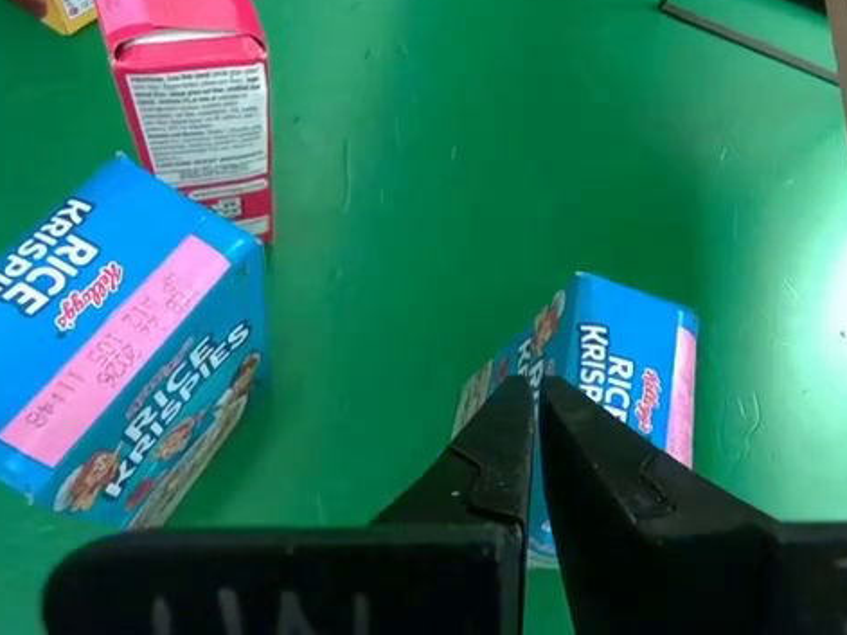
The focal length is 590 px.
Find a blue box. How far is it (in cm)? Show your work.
Location: (92, 411)
Opposite edges: (10, 484), (184, 198)
Span in the image = sqrt((184 - 10)^2 + (484 - 198)^2) = 335 px
Physical span ≈ 6.8 cm
Depth = focal length * physical span / span in the image = 590 * 6.8 / 335 = 12.0 cm
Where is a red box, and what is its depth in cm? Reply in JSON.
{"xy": [184, 38], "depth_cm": 15.6}
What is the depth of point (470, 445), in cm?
7.7
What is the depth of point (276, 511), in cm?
22.7
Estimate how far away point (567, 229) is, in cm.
32.7
